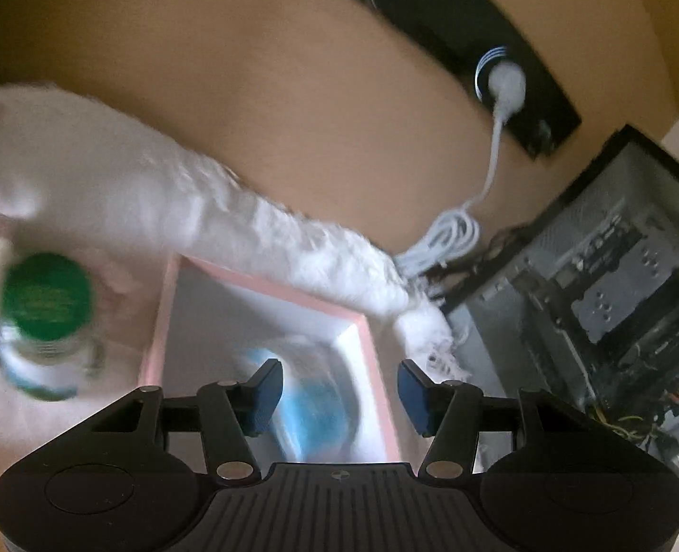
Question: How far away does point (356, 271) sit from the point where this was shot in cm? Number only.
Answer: 40.9

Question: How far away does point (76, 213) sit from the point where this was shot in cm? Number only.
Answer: 23.2

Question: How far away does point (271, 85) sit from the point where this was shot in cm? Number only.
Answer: 27.5

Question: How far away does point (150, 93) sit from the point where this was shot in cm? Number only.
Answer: 24.9

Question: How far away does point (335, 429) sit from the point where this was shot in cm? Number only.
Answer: 27.2

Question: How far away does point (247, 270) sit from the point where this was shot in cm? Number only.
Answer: 35.1

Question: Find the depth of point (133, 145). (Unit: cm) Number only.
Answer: 24.6

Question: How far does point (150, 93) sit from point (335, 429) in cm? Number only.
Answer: 32.7

